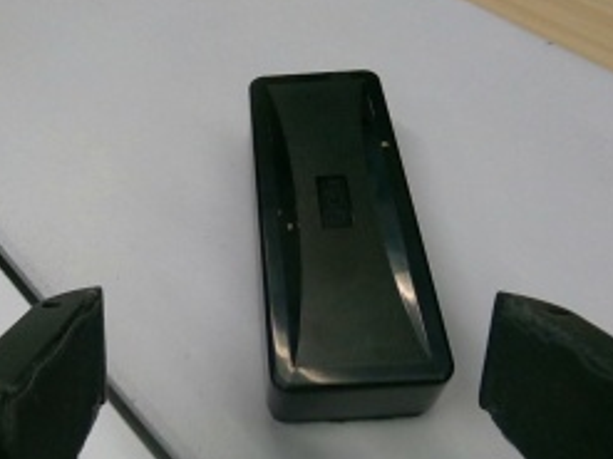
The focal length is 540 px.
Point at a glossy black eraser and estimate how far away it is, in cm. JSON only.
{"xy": [358, 356], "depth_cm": 14.4}
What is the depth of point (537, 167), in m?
0.208
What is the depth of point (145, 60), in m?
0.256
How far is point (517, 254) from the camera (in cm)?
18.9
